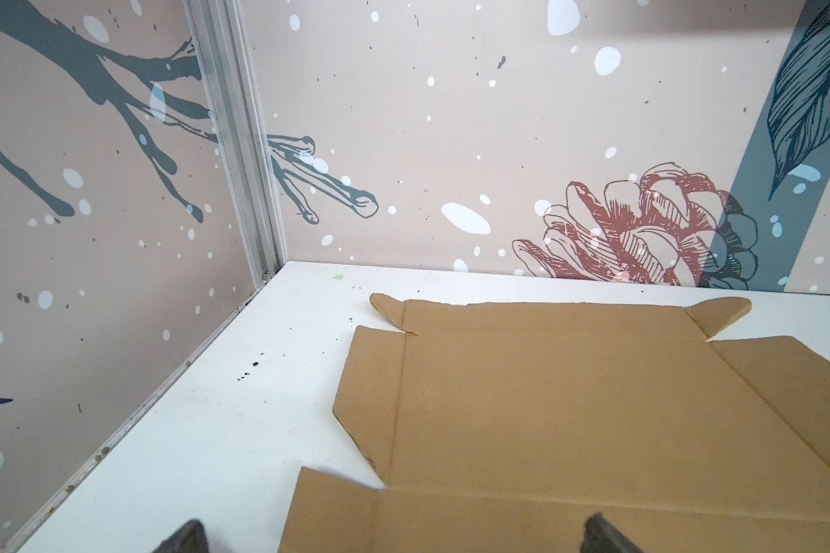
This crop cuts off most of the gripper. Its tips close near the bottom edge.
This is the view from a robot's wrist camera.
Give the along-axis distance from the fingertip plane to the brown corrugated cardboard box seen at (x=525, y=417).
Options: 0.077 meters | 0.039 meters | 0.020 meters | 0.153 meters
0.153 meters
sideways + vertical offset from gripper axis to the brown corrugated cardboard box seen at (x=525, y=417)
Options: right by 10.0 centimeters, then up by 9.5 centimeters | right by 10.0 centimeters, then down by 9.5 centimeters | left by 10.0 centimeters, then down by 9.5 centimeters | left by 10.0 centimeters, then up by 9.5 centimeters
right by 10.0 centimeters, then down by 9.5 centimeters
